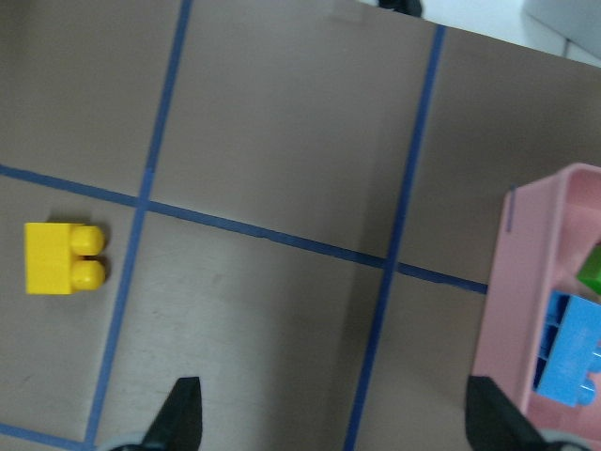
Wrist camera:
> I'd like to know the distance between the spot at (580, 295) and the spot at (395, 359).
Options: 7.6 inches | 4.1 inches
7.6 inches
> If I drew a straight line from the spot at (566, 421) to the spot at (405, 142), how long would it be?
Options: 26.2 inches | 12.5 inches
12.5 inches
> Is the spot at (566, 421) nearer than 9 inches to the camera or not?
Options: Yes | No
No
> Quick one: depth of the spot at (405, 142)?
Options: 4.1 inches | 16.7 inches | 8.3 inches
16.7 inches
